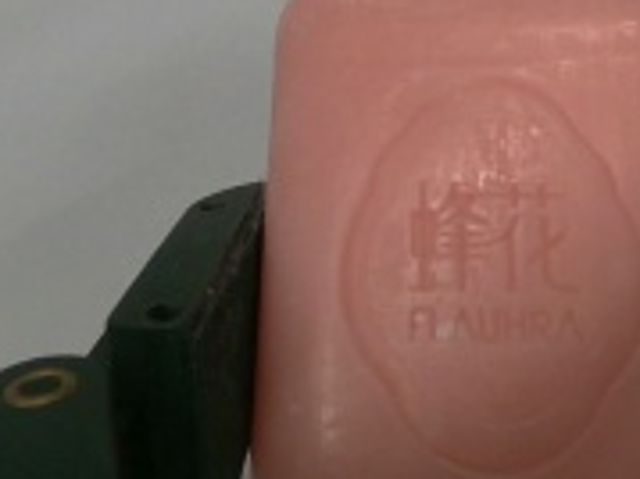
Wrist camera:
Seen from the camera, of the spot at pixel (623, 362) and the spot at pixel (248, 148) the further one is the spot at pixel (248, 148).
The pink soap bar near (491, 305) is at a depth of 7.9 centimeters.
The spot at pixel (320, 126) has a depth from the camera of 8.5 centimeters.
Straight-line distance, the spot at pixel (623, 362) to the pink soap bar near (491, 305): 1.5 centimeters.
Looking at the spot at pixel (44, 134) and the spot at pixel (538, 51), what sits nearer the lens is the spot at pixel (538, 51).
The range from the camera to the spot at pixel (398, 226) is 8.2 centimeters.
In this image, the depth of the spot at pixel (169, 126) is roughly 15.6 centimeters.
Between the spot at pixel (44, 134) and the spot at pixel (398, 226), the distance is 9.9 centimeters.
